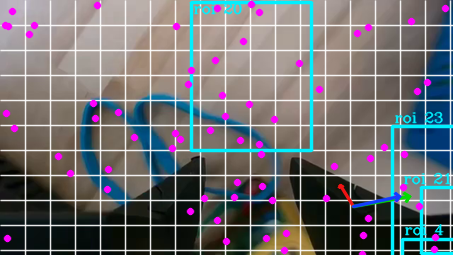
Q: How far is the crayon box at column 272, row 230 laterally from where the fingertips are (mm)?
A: right: 9 millimetres
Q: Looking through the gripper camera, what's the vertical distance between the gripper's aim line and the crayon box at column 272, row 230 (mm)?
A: down: 17 millimetres
